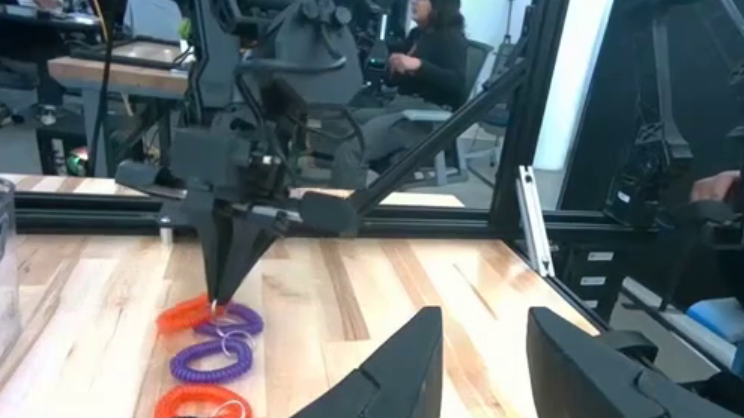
**Is the orange keychain at pixel (235, 412) leftward or rightward of the gripper?**
Left.

**Checking: how far is the orange keychain at pixel (235, 412) from my camera right now, in millimeters? A rough figure will do.**
319 mm.

